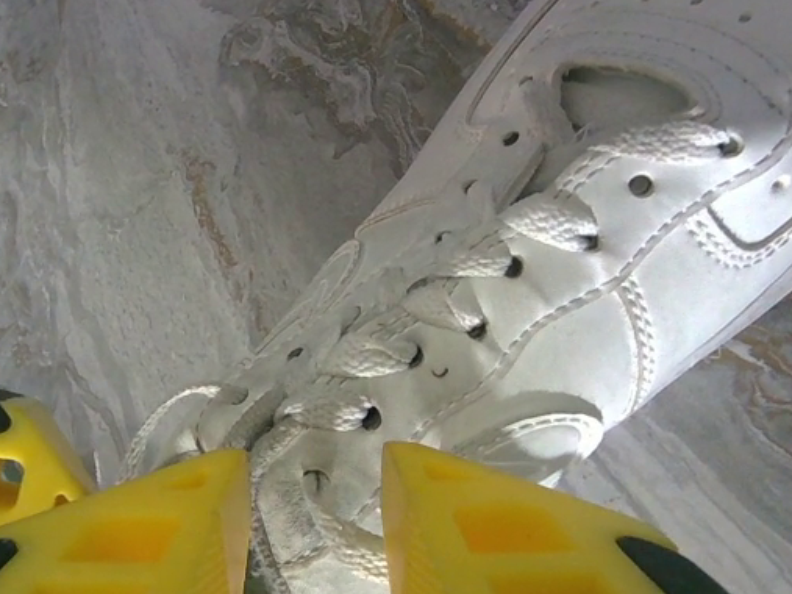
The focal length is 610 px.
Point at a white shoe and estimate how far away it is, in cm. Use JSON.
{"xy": [597, 219], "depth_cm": 10.8}
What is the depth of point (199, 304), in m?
0.281
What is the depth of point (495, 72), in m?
0.155
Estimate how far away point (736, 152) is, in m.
0.100
